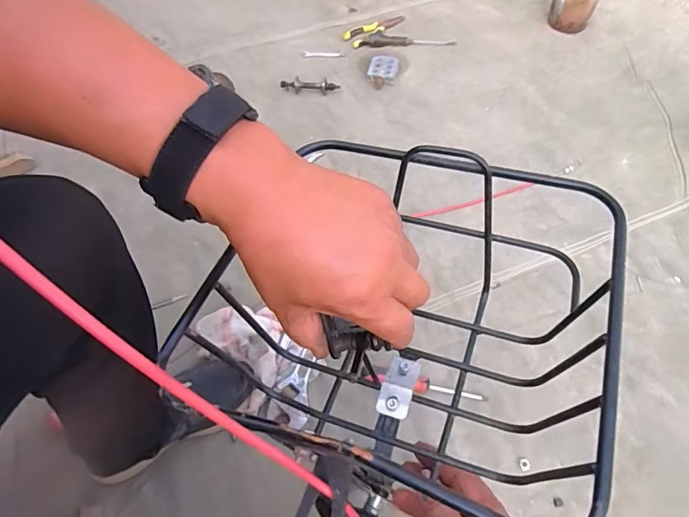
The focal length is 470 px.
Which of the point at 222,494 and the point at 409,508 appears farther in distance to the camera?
the point at 222,494

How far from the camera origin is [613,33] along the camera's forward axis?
3.975ft

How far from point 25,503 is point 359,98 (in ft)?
3.24

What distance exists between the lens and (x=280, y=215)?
261 mm

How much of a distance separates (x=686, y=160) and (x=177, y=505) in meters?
1.17

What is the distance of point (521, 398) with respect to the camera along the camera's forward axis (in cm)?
73.1

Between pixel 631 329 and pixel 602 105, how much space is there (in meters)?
0.56

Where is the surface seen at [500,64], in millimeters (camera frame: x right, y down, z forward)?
(399, -494, 1189)

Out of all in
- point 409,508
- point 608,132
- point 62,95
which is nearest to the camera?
point 62,95

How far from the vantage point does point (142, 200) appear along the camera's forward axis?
98.6cm

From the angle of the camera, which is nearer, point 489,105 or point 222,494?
point 222,494

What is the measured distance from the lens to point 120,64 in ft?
0.78

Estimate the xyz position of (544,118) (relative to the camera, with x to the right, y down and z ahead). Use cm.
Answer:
(46.2, -32.3, 107.1)

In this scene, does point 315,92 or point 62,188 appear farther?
point 315,92

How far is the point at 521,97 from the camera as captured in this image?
1.11 meters

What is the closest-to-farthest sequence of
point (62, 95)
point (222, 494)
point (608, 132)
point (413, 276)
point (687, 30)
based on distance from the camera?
point (62, 95) < point (413, 276) < point (222, 494) < point (608, 132) < point (687, 30)

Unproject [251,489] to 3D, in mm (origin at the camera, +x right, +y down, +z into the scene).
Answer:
(-139, 345, 714)

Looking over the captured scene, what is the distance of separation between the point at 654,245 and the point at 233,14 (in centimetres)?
129.4

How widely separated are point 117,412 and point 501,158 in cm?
86.5

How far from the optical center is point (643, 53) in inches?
45.88

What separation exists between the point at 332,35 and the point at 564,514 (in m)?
1.22

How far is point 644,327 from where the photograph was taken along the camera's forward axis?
0.80m

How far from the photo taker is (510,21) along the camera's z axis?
1.30 metres
